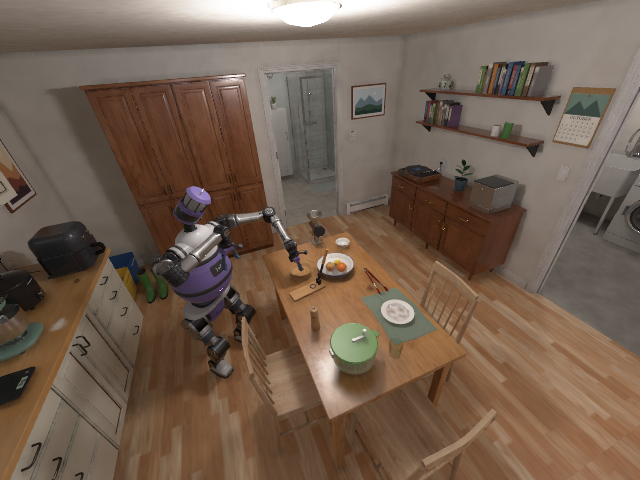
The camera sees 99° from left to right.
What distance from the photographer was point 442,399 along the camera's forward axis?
1961mm

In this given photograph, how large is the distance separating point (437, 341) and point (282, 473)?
1.24 metres

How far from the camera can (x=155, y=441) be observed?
1.85 metres

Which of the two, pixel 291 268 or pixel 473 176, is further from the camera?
pixel 473 176

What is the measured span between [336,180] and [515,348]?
2.94 meters

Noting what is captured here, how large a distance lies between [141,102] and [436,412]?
10.671ft

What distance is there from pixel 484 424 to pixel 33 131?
4061 mm

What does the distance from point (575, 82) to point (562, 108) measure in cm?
17.9

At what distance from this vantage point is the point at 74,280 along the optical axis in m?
1.91

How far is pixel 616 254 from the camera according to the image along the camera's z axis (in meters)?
3.19

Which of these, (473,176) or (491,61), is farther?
(473,176)

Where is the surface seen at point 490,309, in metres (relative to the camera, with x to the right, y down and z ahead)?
(1.639, 0.668, 2.620)

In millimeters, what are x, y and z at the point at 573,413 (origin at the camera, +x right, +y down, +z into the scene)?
(1707, 1168, 1835)

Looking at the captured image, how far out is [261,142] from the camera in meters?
3.41

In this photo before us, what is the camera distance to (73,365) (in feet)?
5.00

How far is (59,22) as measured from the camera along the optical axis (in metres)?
1.29

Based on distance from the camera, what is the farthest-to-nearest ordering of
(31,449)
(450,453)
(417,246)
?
(417,246), (31,449), (450,453)

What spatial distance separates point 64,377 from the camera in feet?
4.71

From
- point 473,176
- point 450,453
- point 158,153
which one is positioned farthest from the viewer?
point 473,176

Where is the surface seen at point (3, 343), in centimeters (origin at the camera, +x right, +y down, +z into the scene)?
(-158.7, 51.9, 136.7)

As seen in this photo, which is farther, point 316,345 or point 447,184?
point 447,184

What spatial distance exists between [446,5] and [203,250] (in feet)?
6.39

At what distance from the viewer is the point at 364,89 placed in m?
3.56
